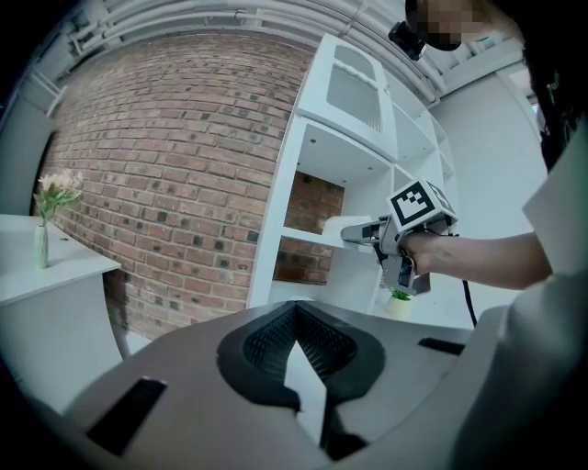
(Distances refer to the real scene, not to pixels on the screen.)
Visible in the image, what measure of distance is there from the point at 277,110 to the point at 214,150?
0.35 metres

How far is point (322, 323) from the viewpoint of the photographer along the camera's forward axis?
0.07 meters

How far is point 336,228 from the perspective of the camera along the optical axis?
0.29m

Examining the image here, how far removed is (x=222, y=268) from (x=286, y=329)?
488mm

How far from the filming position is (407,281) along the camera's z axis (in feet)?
0.53

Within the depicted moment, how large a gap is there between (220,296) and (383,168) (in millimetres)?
716

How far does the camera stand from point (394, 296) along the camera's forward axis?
1.624 feet

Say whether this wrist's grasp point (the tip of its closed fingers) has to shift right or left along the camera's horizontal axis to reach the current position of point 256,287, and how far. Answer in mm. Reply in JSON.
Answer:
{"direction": "left", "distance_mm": 73}

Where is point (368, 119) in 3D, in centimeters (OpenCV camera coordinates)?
(20.7, -31.9, 29.1)

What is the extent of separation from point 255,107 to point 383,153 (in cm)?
59.0

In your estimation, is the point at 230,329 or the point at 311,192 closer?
the point at 230,329

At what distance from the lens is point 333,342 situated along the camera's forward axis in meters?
0.06

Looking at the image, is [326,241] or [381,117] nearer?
[326,241]

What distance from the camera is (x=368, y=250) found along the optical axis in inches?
11.60

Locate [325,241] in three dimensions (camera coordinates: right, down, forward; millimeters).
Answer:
(60, 14, 261)

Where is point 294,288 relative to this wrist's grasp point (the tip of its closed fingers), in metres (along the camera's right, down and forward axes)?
(-0.007, 0.144, 0.374)

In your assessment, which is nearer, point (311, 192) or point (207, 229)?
point (207, 229)

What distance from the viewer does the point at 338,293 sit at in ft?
1.42

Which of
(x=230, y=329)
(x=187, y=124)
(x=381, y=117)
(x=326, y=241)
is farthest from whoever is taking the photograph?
(x=187, y=124)

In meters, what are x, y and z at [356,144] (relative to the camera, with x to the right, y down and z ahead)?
(0.146, -0.214, 0.279)

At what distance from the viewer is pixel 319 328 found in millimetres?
76

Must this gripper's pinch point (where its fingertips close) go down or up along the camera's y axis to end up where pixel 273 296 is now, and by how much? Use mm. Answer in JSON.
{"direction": "down", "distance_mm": 163}

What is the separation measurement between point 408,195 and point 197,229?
1.978ft

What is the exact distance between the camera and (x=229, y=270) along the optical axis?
0.50 metres

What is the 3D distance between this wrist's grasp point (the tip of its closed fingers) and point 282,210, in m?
0.16

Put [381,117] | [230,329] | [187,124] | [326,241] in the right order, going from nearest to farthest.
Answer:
[230,329], [326,241], [381,117], [187,124]

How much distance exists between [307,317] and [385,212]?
34.4cm
